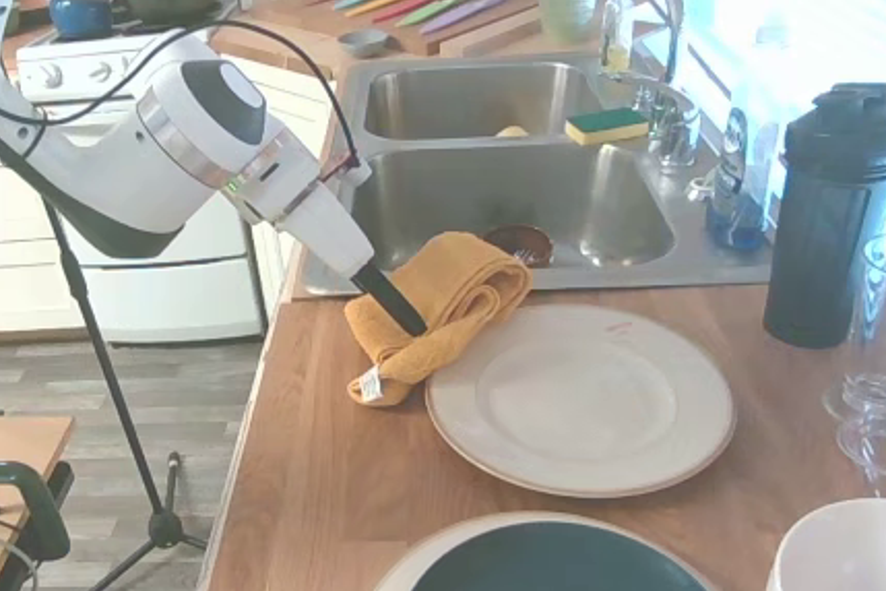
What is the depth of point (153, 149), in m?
0.619
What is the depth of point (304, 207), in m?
0.681
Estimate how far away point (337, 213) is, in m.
0.679
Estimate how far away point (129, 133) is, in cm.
62.9
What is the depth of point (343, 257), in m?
0.683
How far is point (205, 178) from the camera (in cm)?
63.6
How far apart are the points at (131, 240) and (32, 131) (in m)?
0.112
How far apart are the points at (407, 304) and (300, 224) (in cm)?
13.9
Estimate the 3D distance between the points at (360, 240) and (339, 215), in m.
0.027
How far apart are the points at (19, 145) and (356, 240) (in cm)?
27.2
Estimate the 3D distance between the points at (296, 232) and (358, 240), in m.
0.053
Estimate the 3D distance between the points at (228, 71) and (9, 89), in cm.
16.5
